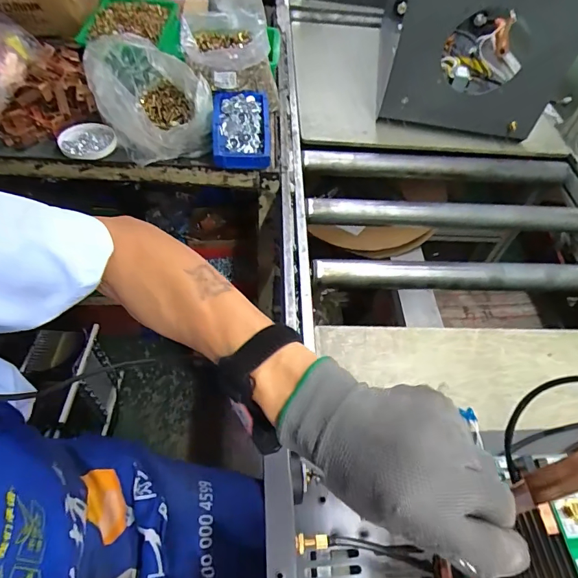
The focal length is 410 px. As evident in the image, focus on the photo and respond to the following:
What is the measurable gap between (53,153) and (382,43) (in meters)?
0.938

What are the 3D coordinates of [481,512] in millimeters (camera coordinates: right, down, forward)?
(97, 113, 208)

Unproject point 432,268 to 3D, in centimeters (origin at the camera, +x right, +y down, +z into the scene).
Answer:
(24.2, -3.4, 69.6)

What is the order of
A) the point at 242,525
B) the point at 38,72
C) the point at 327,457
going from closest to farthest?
the point at 327,457
the point at 242,525
the point at 38,72

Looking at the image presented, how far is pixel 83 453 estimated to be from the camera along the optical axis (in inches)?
19.84

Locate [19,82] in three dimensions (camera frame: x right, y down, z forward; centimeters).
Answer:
(-48.4, -37.1, 74.1)

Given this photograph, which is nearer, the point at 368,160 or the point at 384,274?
the point at 384,274

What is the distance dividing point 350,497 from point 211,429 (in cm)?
105.6

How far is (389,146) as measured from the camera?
0.875 m

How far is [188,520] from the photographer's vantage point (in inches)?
19.10

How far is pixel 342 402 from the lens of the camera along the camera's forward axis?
10.42 inches

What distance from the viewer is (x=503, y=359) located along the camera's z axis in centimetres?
58.1

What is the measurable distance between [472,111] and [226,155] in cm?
52.3

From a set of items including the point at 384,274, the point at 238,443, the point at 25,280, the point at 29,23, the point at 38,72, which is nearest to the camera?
the point at 25,280

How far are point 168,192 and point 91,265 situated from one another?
0.840 meters

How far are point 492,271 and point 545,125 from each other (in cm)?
44.2

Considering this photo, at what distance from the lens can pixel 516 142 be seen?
35.20 inches

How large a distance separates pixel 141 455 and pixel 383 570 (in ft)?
1.048

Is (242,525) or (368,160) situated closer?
(242,525)

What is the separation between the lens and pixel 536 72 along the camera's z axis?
2.539ft

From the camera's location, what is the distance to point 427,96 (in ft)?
2.746

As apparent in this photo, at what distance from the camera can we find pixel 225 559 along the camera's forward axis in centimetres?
48.4

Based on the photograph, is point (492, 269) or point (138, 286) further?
point (492, 269)
